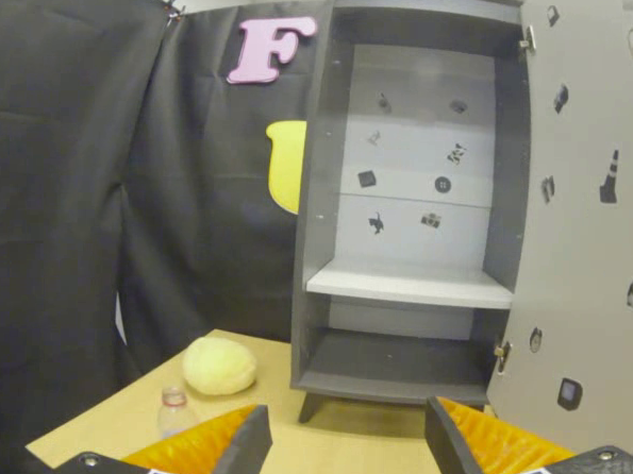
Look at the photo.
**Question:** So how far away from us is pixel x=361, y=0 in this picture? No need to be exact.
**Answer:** 493 millimetres.

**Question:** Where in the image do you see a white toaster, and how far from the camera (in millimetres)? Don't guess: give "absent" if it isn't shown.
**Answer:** absent

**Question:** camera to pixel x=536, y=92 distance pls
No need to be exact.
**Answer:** 417 millimetres.

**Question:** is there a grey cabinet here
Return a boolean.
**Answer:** True

